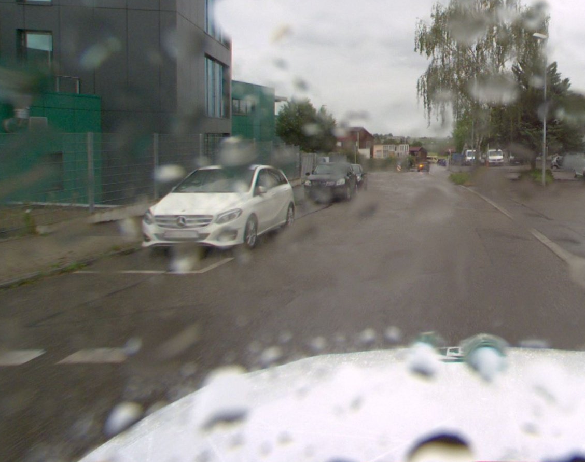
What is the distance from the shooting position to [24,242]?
11558mm

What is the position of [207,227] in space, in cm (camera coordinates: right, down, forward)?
(-125, -9, 912)

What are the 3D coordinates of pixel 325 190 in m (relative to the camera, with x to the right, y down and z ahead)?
(1.37, -1.56, 20.44)

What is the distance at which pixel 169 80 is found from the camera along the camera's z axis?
23234 mm

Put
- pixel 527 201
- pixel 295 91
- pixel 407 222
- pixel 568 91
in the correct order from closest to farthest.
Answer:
pixel 407 222 < pixel 527 201 < pixel 568 91 < pixel 295 91

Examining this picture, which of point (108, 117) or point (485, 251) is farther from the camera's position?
point (108, 117)

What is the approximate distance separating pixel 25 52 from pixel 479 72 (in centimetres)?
2305

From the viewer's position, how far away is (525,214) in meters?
13.0

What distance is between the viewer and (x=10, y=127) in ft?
67.3

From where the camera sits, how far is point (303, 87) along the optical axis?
5184 centimetres

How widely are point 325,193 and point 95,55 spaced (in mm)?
11104

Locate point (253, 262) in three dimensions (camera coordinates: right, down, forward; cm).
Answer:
(-51, 47, 875)

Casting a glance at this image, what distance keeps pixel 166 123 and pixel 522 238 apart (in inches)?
703

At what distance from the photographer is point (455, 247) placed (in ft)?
28.6

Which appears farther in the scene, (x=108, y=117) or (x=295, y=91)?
(x=295, y=91)

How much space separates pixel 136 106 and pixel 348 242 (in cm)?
1624

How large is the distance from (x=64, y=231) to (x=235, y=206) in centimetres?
471

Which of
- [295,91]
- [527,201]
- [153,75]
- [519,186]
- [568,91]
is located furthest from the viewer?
[295,91]

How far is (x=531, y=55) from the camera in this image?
27.9m

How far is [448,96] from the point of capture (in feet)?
92.2

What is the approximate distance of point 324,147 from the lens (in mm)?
61196

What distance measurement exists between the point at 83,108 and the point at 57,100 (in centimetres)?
113

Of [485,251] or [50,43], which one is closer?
[485,251]
